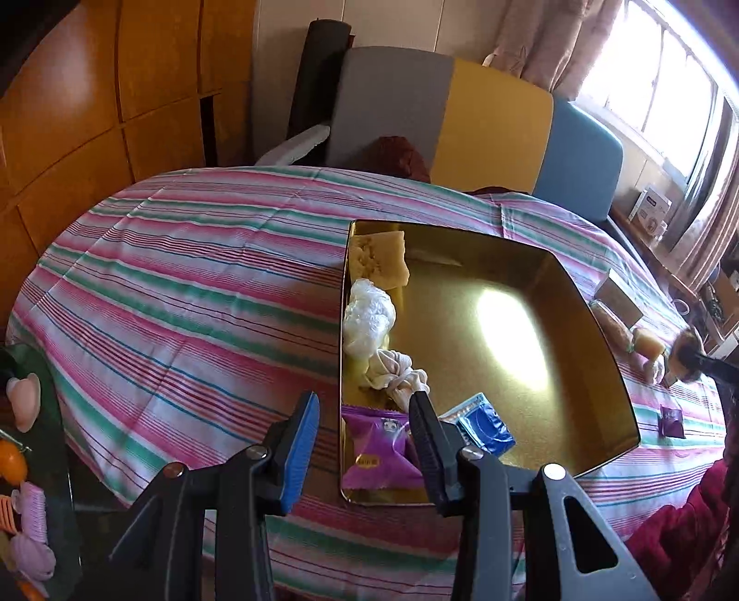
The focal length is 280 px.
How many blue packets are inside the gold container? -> There is one blue packet.
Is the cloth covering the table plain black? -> No, it has colourful stripes.
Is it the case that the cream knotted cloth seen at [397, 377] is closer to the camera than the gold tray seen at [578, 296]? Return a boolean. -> True
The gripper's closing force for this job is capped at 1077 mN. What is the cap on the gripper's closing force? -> The closing force is capped at 1077 mN.
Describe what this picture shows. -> A robot's gripper fingers reach over a table with a striped cloth, where a shiny container holds a few packets and soft, crumpled items, with a chair and a bright window behind.
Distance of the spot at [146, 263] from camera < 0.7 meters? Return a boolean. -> True
